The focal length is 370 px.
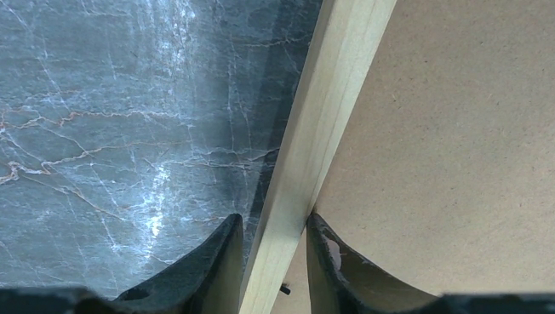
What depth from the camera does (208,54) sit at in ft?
0.380

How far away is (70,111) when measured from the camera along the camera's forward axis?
0.413 ft

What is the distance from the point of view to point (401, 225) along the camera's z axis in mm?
155

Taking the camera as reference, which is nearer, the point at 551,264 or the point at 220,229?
the point at 220,229

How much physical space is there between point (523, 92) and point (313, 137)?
0.228ft

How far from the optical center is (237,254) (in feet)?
0.394

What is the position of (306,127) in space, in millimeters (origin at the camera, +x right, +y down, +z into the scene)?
(10, -10, 122)

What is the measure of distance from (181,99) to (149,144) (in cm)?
2.3

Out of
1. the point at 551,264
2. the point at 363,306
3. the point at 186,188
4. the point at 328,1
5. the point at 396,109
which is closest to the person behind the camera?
the point at 363,306

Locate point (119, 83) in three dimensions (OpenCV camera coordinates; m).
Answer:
(-0.051, -0.024, 0.121)

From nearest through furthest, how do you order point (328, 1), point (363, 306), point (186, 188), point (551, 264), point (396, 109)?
1. point (363, 306)
2. point (328, 1)
3. point (396, 109)
4. point (186, 188)
5. point (551, 264)

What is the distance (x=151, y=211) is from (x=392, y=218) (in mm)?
102

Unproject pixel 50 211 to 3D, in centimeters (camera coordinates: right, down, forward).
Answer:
(-9.6, 2.3, 15.4)

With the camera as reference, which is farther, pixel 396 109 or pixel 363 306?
pixel 396 109

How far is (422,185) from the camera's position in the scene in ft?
0.466

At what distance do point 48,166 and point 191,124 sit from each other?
59 mm

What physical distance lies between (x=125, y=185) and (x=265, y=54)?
78 millimetres

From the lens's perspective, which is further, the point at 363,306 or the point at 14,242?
the point at 14,242

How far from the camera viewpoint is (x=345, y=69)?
0.111 m

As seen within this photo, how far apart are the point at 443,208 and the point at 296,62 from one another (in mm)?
86

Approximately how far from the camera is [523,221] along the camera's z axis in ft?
0.506

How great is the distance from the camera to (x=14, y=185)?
145 mm

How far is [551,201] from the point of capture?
14.7 cm
